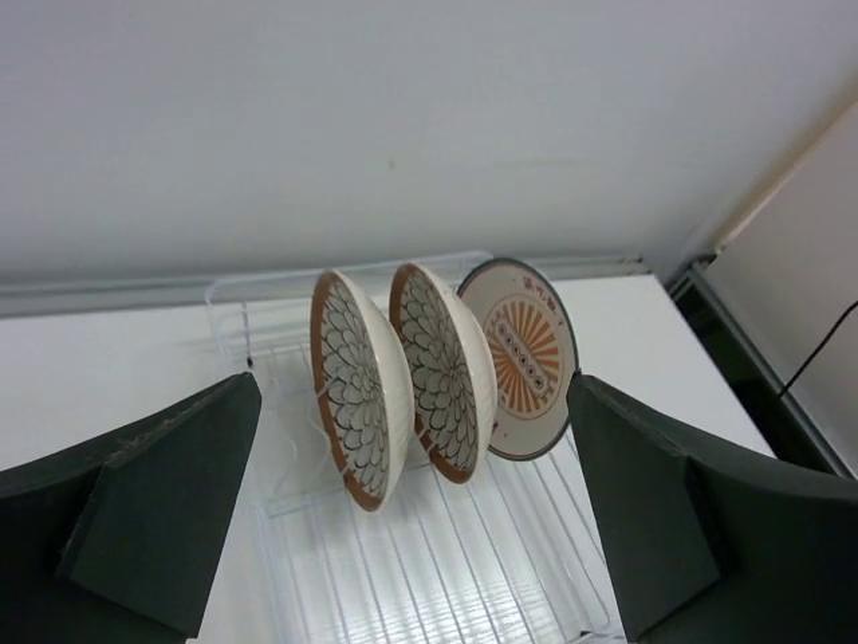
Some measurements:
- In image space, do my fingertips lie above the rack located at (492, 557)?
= yes
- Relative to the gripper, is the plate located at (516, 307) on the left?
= no
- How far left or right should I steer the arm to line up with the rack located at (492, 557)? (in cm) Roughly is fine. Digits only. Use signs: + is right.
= 6
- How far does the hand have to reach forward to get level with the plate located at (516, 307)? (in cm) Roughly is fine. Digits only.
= 26
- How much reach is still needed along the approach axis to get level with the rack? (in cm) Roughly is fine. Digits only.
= 7
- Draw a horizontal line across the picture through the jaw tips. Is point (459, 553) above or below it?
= below
